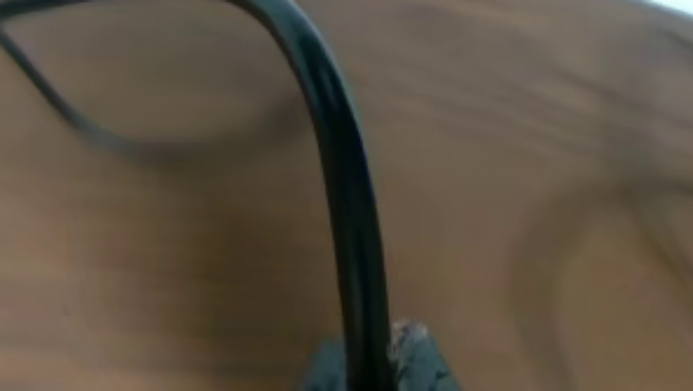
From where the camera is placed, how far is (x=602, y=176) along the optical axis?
0.494m

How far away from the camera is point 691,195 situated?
1.718 feet

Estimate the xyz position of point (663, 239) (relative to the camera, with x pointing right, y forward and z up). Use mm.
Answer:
(208, 498, -29)

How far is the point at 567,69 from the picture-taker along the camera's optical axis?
0.518 m

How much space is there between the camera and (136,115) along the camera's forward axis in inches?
14.88

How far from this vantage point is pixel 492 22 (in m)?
0.505

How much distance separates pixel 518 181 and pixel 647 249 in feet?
0.332

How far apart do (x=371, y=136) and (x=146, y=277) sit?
149 millimetres

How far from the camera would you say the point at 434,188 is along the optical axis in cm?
43.6

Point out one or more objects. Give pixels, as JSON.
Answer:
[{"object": "black cable", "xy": [342, 162]}]

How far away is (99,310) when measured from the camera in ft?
1.112

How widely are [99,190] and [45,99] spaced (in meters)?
0.052

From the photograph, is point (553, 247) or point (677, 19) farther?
point (677, 19)

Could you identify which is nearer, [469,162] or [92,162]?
[92,162]

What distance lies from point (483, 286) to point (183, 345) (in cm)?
16.9

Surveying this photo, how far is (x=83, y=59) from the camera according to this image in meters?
0.376

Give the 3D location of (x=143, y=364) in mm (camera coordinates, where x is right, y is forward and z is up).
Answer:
(-88, 339, -73)
